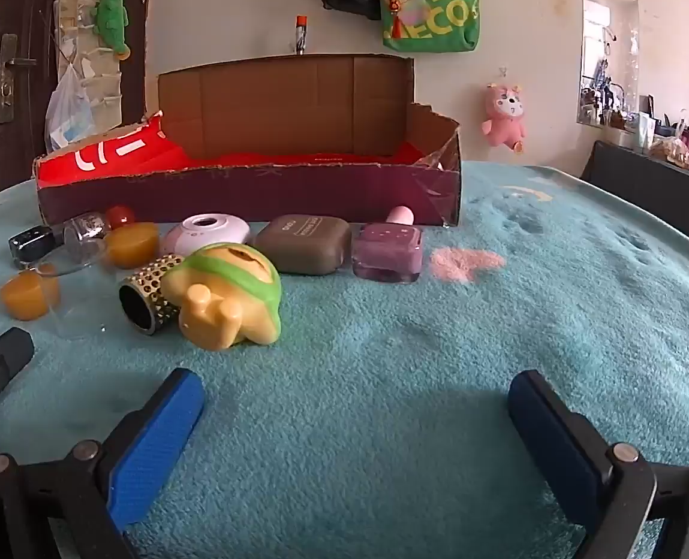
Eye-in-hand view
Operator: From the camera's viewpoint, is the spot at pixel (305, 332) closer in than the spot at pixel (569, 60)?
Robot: yes
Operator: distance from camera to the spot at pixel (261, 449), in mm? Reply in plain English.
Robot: The camera is 92 mm from the spot at pixel (261, 449).
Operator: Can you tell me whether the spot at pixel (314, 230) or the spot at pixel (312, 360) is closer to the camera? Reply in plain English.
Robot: The nearer one is the spot at pixel (312, 360).
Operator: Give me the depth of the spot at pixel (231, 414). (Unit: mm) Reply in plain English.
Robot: That's 103 mm.
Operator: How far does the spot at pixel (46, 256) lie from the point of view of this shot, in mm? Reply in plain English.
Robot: Close to 198 mm.
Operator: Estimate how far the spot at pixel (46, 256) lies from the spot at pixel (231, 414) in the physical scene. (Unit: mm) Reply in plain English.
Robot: That's roughly 210 mm.
